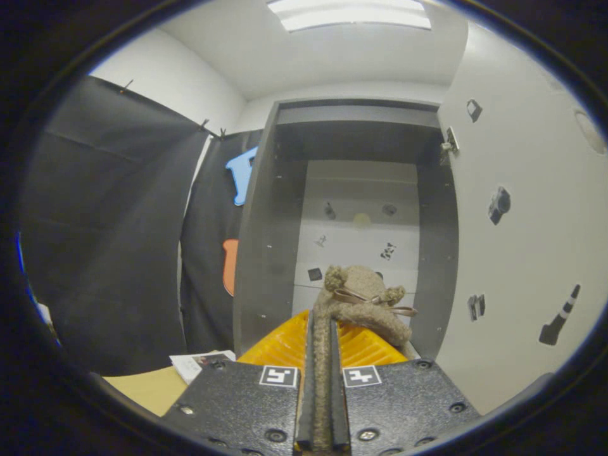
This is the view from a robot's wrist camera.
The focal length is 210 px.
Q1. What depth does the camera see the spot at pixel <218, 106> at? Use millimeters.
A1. roughly 1606 mm

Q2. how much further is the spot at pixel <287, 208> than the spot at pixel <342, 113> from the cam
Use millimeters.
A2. roughly 144 mm

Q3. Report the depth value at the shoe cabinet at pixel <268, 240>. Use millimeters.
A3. roughly 422 mm

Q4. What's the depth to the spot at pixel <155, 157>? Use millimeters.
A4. roughly 802 mm

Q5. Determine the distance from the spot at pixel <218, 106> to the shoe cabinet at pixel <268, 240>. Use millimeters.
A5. roughly 2020 mm

